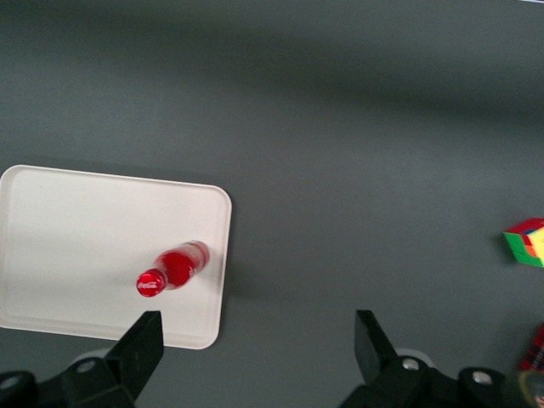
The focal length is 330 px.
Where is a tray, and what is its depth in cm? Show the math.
Position in the image: (76, 246)
Edges: (100, 337), (118, 176)
Span in pixels = sqrt((118 - 100)**2 + (337 - 176)**2) = 162 px
Real span ~ 26.8 cm
Depth = focal length * real span / span in pixels = 330 * 26.8 / 162 = 54.6 cm
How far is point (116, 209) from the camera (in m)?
0.538
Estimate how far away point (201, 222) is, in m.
0.539
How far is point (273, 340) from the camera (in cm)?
54.1
